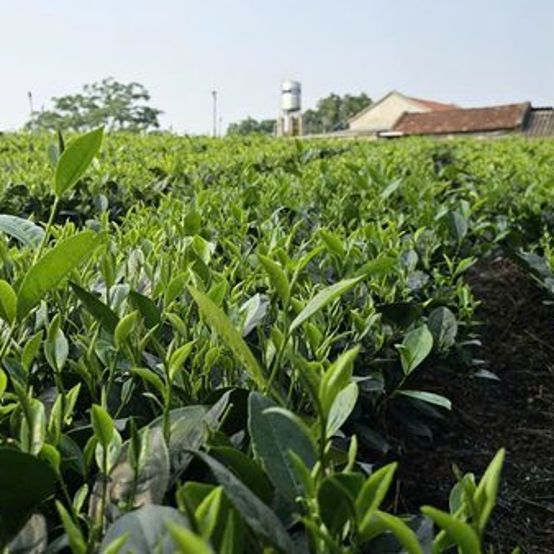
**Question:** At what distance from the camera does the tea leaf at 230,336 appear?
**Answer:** 50.3cm

